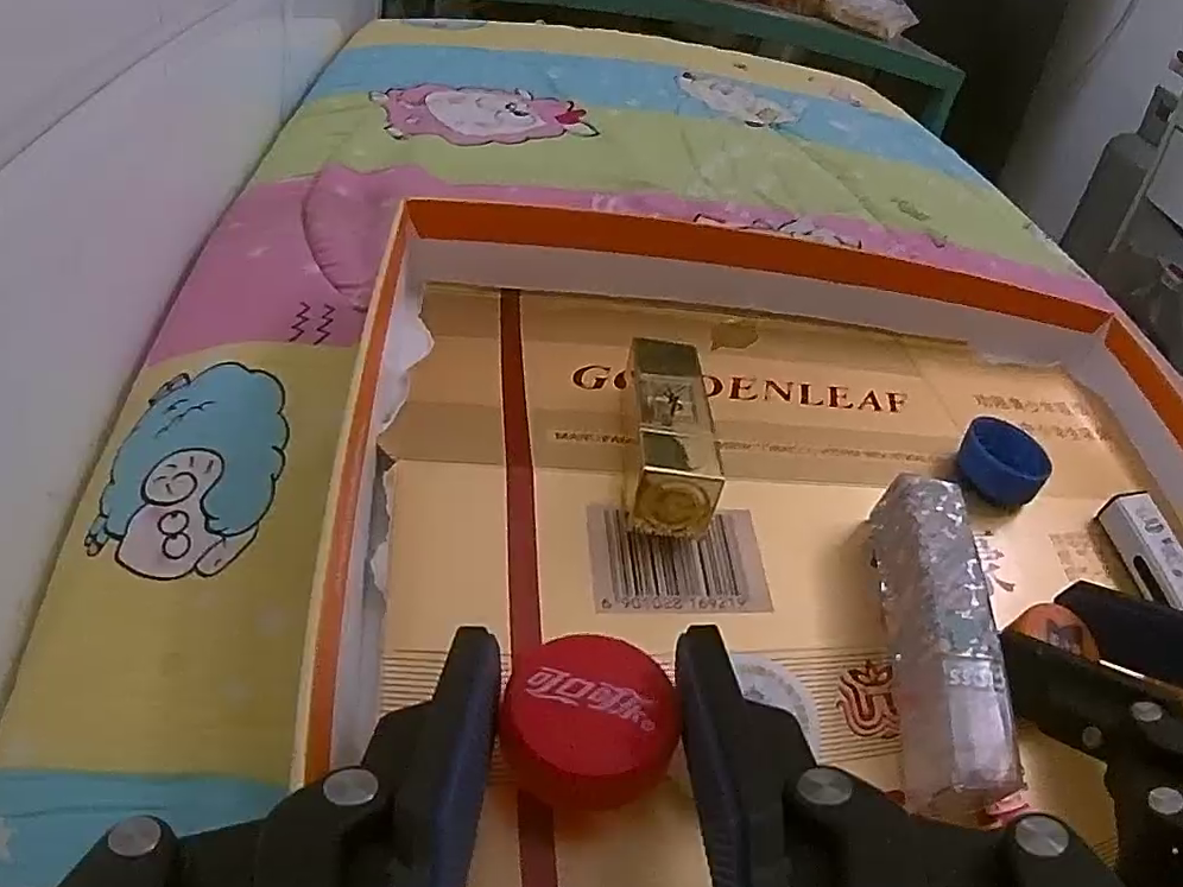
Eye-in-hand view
The real-world width of the gold box is close to 2 cm.
When the gold box and the red cap seen at (x=590, y=715) are compared by distance to the camera, the closer is the red cap.
The distance between the lens and the blue cap seen at (x=1000, y=462) is 19 cm.
